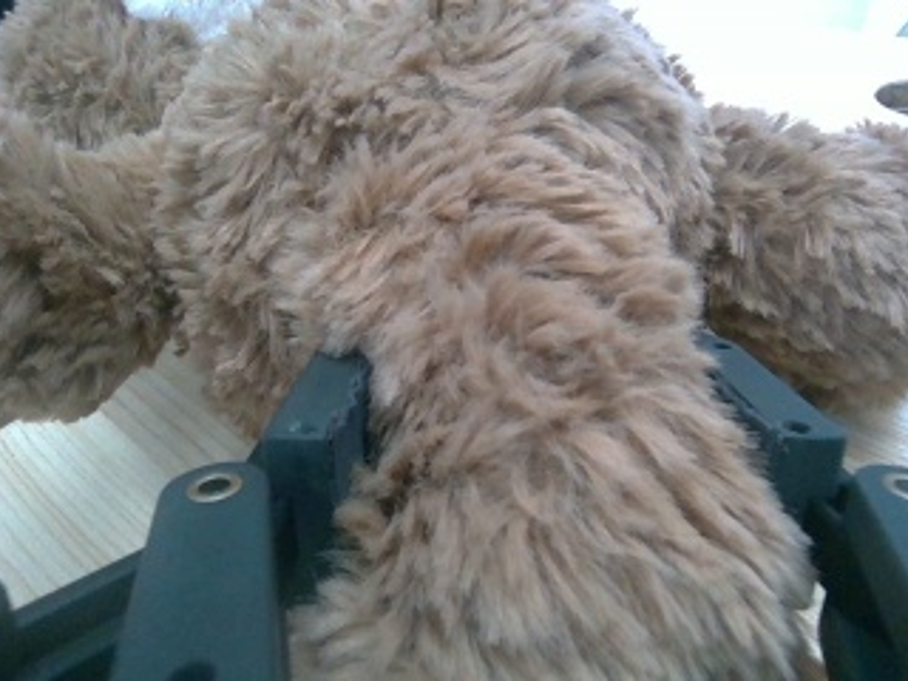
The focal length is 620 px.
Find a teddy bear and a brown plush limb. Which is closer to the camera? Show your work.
Teddy bear: pixel (438, 185), depth ≈ 9.1 cm
Brown plush limb: pixel (886, 248), depth ≈ 14.2 cm
Compare the depths: 9.1 < 14.2
Closer: teddy bear
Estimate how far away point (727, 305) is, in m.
0.163
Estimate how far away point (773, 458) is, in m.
0.075
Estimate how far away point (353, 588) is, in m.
0.072
